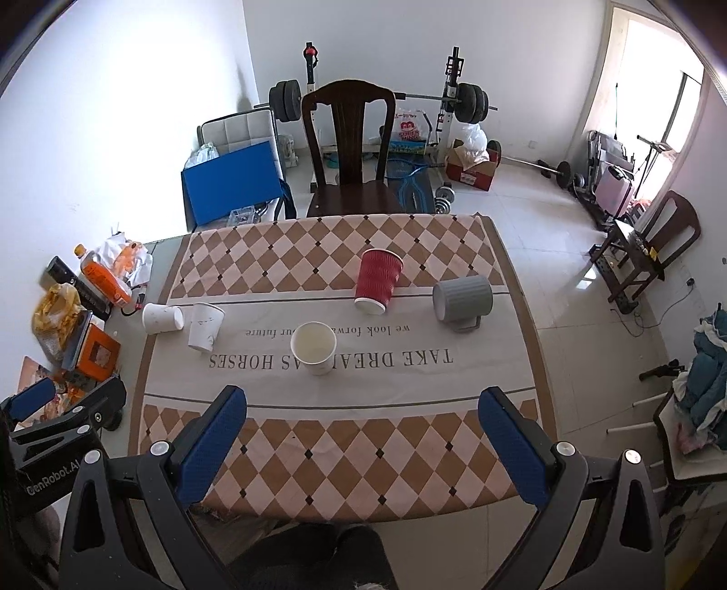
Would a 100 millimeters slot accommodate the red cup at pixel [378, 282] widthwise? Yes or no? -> Yes.
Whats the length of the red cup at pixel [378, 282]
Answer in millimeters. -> 133
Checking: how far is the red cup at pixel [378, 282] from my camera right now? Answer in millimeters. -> 537
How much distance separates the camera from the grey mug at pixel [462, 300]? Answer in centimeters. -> 51
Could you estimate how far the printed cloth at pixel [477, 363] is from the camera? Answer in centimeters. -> 52
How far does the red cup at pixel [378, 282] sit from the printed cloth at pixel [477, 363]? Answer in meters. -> 0.26
